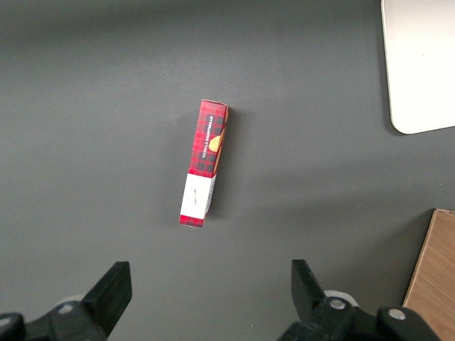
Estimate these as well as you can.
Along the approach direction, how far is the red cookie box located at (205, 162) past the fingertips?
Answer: 29.5 cm
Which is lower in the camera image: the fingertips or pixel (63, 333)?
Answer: Pixel (63, 333)
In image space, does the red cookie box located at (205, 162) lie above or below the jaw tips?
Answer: Above
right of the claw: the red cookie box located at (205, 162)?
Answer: No
